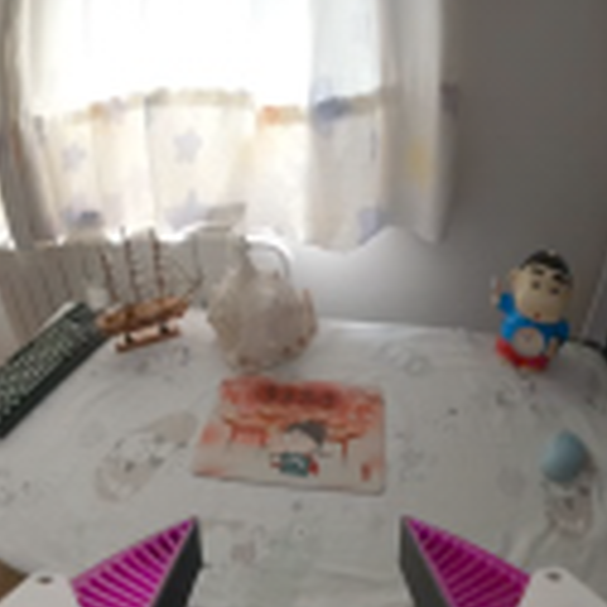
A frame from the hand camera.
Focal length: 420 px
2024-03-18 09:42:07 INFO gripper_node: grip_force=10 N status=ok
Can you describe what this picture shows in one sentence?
A gripper with pink-lined jaws faces a white-covered table by a curtained window, with a model ship, a large pale object, a keyboard, a colorful mat, a cartoon figure and a light blue egg-shaped object on it.
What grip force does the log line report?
10 N
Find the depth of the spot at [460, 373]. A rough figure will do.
70 centimeters
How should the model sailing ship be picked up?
Gently by the hull, avoiding the masts.
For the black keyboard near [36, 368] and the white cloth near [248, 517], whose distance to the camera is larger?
the black keyboard
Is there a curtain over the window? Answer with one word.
Yes
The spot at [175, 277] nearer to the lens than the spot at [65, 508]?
no
